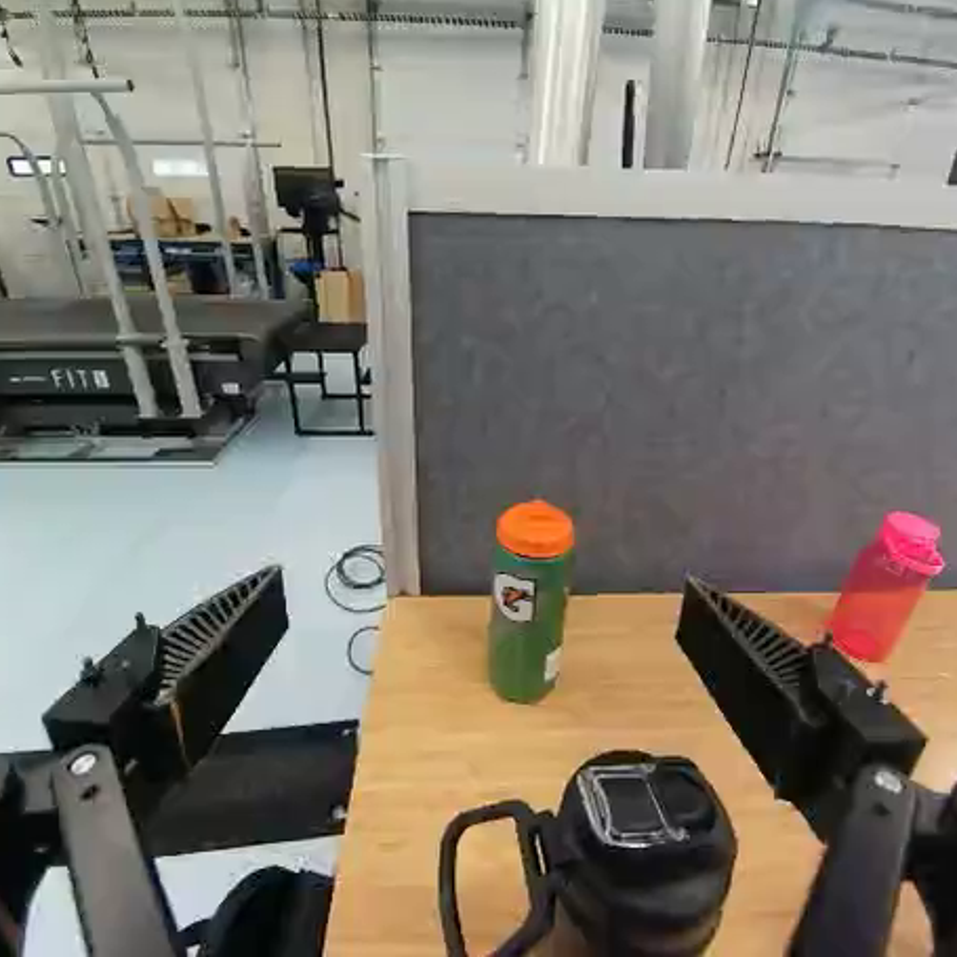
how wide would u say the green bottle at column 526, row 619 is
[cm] 6.7 cm
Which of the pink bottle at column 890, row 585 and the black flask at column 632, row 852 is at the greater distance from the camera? the pink bottle
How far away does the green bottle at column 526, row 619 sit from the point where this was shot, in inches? 18.0 in
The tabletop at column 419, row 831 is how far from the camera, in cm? 40.1 cm
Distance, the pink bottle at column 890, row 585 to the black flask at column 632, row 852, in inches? 20.4 in
